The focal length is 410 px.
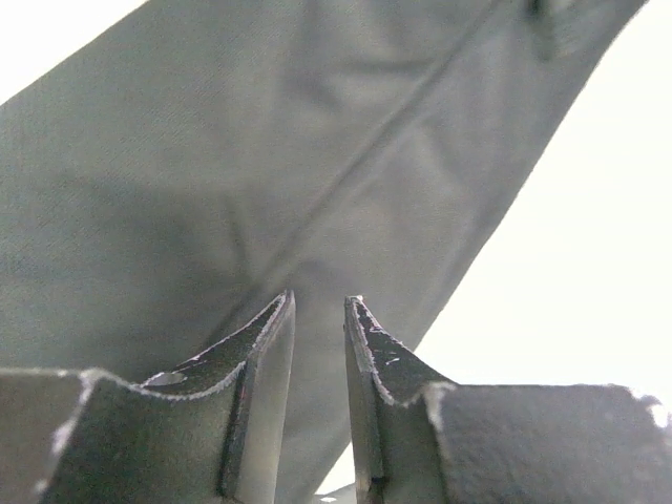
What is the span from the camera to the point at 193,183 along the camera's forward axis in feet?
0.538

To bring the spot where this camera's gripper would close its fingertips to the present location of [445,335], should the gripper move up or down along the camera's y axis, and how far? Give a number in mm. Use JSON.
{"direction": "down", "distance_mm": 39}

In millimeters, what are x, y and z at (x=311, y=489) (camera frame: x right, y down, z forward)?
(-13, 136, 235)

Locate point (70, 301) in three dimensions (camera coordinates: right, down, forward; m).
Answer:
(-0.094, 0.017, 0.145)

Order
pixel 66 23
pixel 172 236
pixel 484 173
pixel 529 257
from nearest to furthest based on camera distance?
pixel 66 23
pixel 172 236
pixel 484 173
pixel 529 257

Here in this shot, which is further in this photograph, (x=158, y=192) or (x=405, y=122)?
(x=405, y=122)

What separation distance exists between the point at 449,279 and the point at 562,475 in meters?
0.257

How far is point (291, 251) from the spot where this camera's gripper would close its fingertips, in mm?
54

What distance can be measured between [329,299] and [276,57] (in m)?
0.118

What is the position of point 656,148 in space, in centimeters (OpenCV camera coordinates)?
(37.7, -12.4, 47.6)

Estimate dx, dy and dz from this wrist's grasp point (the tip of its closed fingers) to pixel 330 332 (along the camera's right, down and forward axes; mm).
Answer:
(4, 24, 73)

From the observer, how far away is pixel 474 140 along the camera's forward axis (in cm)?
26.7

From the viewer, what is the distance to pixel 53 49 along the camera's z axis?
0.425ft

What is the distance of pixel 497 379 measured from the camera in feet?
1.132

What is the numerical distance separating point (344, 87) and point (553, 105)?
20.8 cm

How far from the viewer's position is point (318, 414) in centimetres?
22.8

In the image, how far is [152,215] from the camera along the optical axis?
0.157 metres

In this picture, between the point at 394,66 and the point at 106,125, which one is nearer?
the point at 106,125

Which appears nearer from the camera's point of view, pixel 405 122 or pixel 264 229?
pixel 264 229

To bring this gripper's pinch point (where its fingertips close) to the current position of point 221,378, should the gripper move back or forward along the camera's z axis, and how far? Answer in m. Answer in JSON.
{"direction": "back", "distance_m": 0.074}

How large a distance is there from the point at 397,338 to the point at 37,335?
185mm

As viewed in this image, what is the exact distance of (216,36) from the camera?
159 millimetres

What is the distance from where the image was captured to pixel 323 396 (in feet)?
0.747

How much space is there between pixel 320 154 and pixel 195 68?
0.066 meters

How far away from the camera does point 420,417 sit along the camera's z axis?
0.037 meters

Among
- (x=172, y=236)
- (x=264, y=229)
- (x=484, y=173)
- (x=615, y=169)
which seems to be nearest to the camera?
(x=172, y=236)

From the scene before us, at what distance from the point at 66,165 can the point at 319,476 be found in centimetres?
20.5
